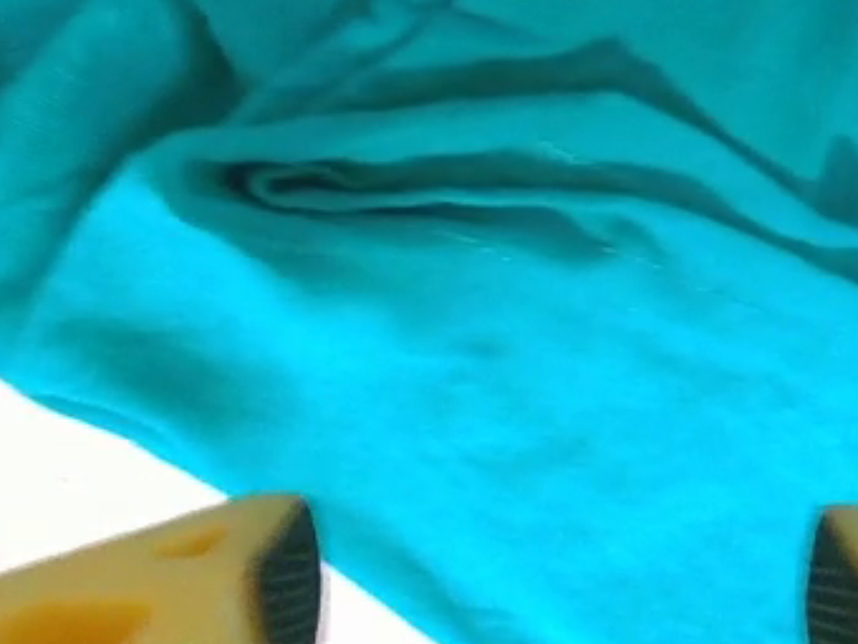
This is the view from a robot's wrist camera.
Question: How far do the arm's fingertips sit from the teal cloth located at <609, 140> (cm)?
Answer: 5.9 centimeters

